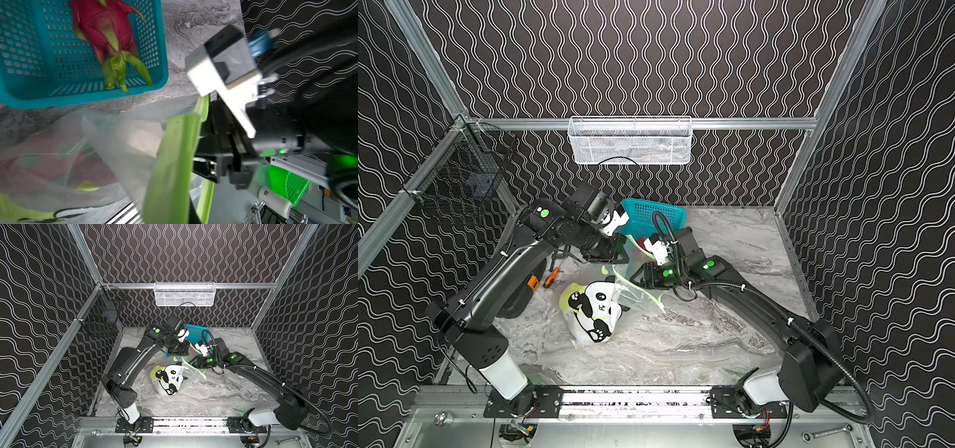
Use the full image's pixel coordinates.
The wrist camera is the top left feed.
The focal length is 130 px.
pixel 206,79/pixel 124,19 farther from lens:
pixel 124,19
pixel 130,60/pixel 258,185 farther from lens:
pixel 258,185
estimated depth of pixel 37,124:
26.6 cm
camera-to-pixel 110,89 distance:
23.7 cm
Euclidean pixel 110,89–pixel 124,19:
13.9 cm
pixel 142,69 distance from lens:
26.1 cm
